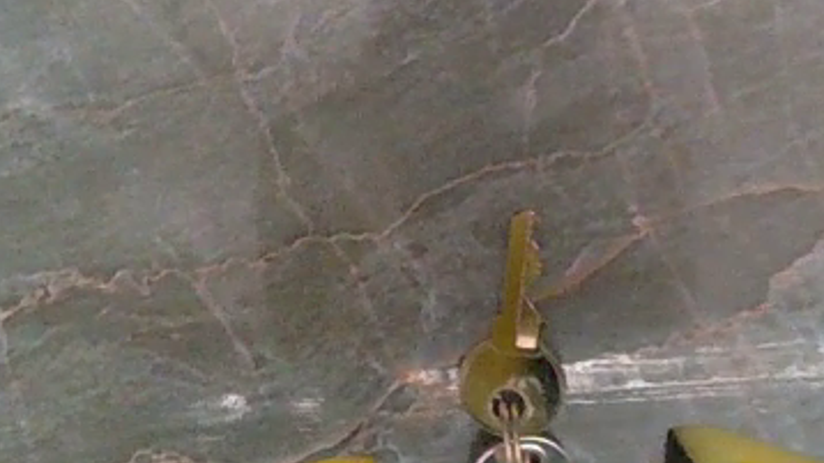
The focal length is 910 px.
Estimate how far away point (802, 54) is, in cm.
11.2
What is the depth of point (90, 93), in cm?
10.9
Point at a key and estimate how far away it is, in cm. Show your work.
Location: (512, 369)
Endpoints: (510, 219), (510, 408)
Apparent size = 408 - 219 = 189 px
Physical size: about 2.6 cm
Depth = focal length * physical size / apparent size = 910 * 2.6 / 189 = 12.5 cm
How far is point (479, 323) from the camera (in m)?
0.119
